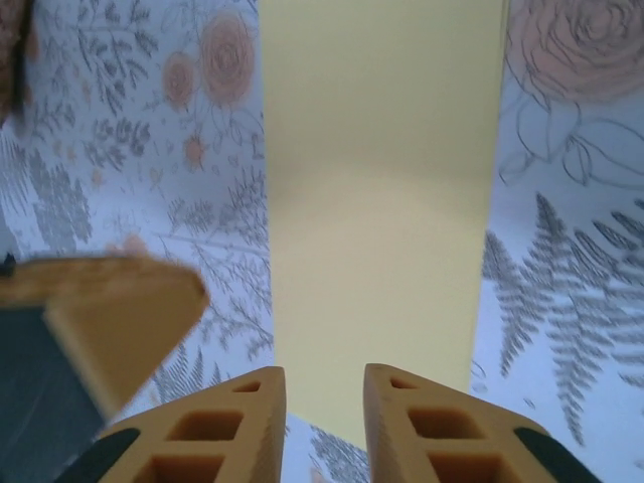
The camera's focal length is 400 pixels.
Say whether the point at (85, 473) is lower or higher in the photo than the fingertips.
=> lower
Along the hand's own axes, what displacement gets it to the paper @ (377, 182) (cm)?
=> right by 2.0 centimeters; up by 2.6 centimeters; forward by 7.3 centimeters
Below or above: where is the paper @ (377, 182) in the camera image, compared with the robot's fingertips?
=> above
